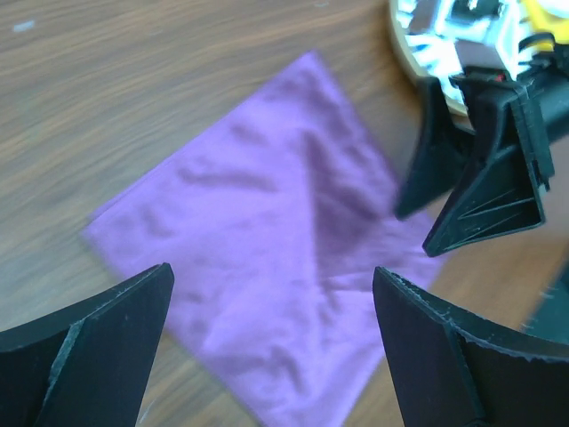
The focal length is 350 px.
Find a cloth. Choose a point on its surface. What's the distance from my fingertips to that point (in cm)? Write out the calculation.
Where the fingertips would meet: at (271, 273), depth ~ 14.8 cm
Cloth: at (268, 215), depth ~ 29.4 cm
Forward = object depth - fingertip depth = 29.4 - 14.8 = 14.6 cm
Right of the fingertips ~ -1.1 cm
Down from the fingertips ~ -2.5 cm
Distance = sqrt(forward**2 + right**2 + down**2) = sqrt(14.6**2 + (-1.1)**2 + (-2.5)**2) = 14.9 cm
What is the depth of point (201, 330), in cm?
25.6
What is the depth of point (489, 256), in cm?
40.4
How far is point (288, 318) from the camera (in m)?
0.284
